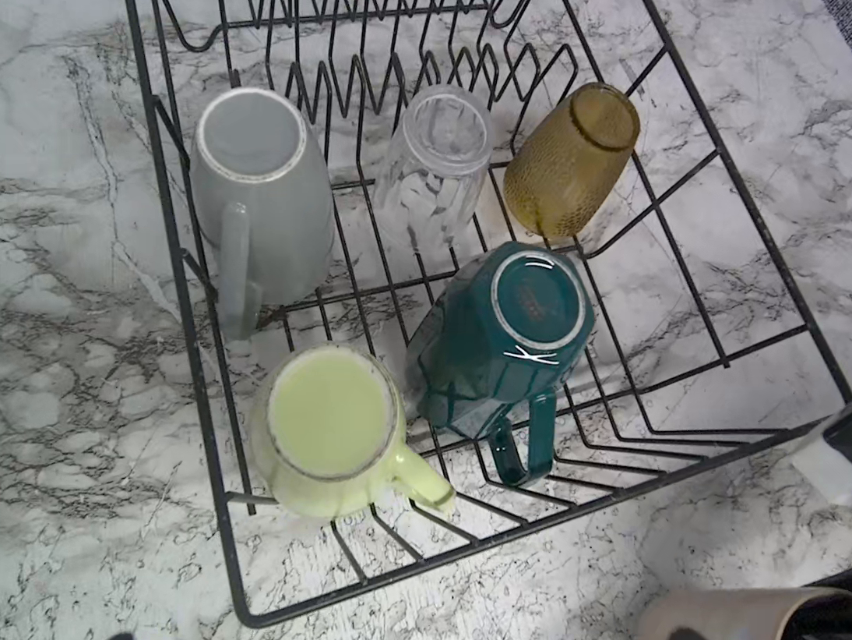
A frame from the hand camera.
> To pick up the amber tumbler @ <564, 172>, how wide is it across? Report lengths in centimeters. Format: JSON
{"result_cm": 6.2}
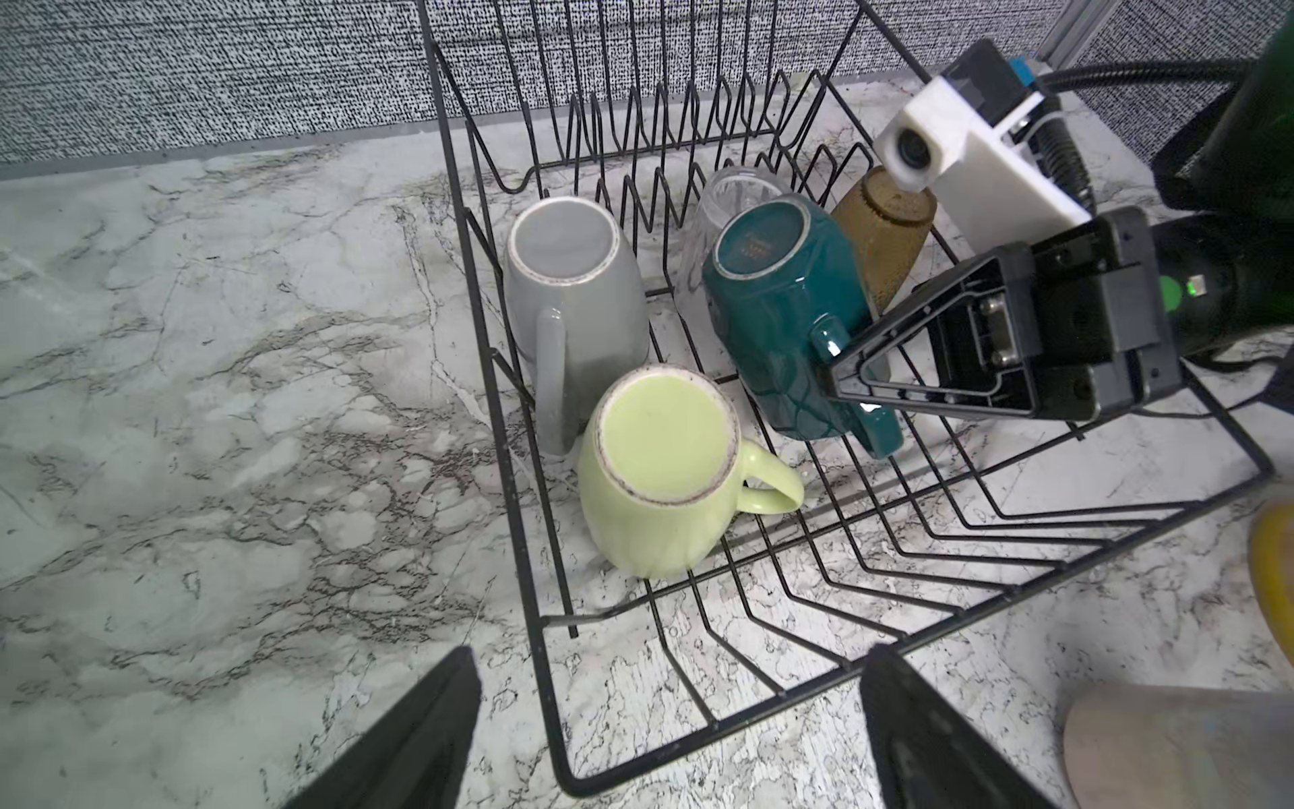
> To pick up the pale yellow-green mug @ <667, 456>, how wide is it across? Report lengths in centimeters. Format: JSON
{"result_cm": 7.0}
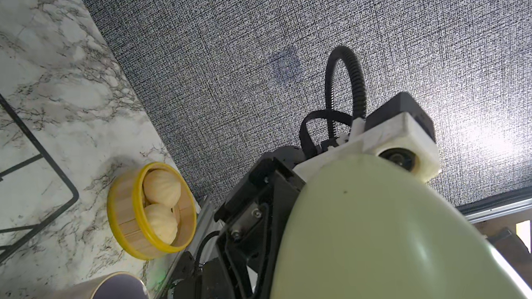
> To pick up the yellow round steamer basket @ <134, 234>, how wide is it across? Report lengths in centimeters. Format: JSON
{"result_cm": 16.1}
